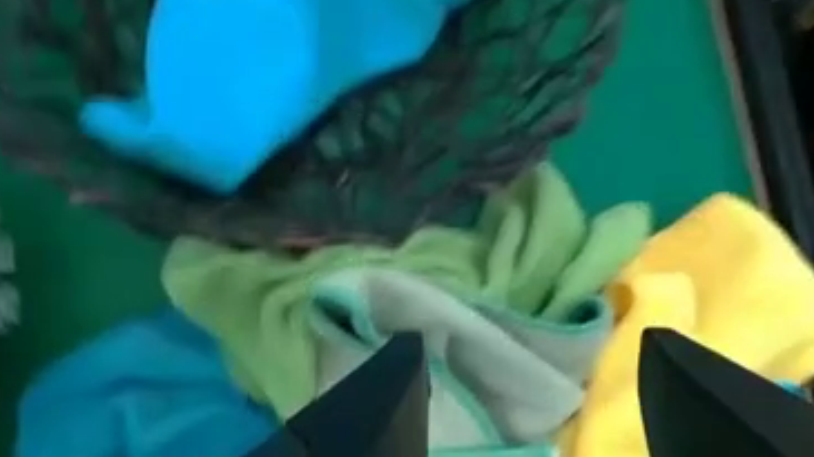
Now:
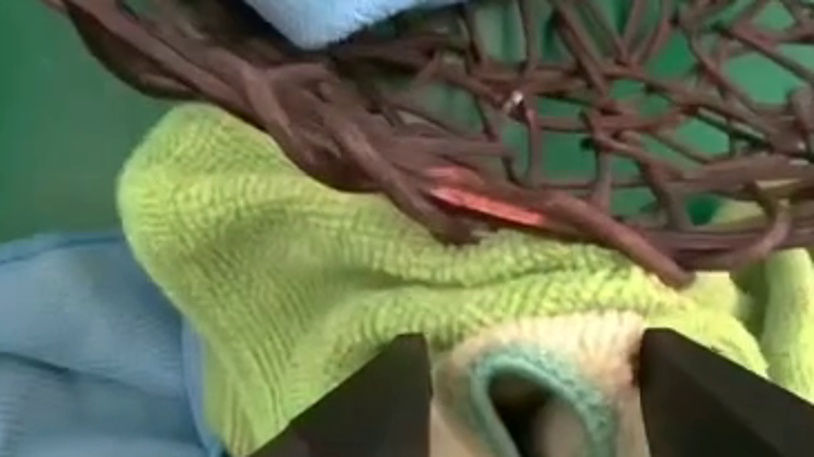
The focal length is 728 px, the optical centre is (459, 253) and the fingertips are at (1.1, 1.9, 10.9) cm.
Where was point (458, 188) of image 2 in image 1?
[292, 236]
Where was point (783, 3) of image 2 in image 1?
[483, 76]
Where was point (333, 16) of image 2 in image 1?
[234, 178]
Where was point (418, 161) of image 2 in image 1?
[275, 228]
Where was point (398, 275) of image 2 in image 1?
[281, 279]
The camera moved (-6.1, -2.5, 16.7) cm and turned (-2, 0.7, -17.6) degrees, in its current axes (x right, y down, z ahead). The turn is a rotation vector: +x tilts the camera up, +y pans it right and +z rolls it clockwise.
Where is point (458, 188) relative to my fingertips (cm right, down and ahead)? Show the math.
Match in image 1: (292, 236)
Lens distortion: small
Corrected for the turn = (292, 236) rotated by (2, -0.7, 17.6) degrees = (299, 159)
Disparity in x = 299 - 458 = -159 px
Pixels from centre = 299 - 459 = -160 px
Depth = (focal length * move right - pixels from centre * move ahead) / disparity = (728 * (-6.1) - (-160) * 16.7) / (-159) = (-4440.8 - (-2672)) / (-159) = -1768.8 / (-159) = 11.1 cm
Right of the camera = (x - centre x) * depth / focal length = (458 - 459) * 11.1 / 728 = 0.0 cm
Down from the camera = (y - centre y) * depth / focal length = (188 - 253) * 11.1 / 728 = -1.0 cm
Offset = (right, down, depth) - fingertips = (0.0, -1.0, 11.1) - (1.1, 1.9, 10.9) = (-1.1, -2.9, 0.2) cm
Between the fingers? no
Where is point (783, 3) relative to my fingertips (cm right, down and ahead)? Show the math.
Match in image 1: (483, 76)
Lens distortion: small
Corrected for the turn = (483, 76) rotated by (2, -0.7, 17.6) degrees = (531, 64)
Disparity in x = 531 - 783 = -252 px
Pixels from centre = 531 - 459 = 72 px
Depth = (focal length * move right - pixels from centre * move ahead) / disparity = (728 * (-6.1) - 72 * 16.7) / (-252) = (-4440.8 - 1202.4) / (-252) = -5643.2 / (-252) = 22.4 cm
Right of the camera: about 10.1 cm
Down from the camera: about -7.8 cm
Offset = (right, down, depth) - fingertips = (10.1, -7.8, 22.4) - (1.1, 1.9, 10.9) = (9.0, -9.7, 11.5) cm
Between the fingers? no
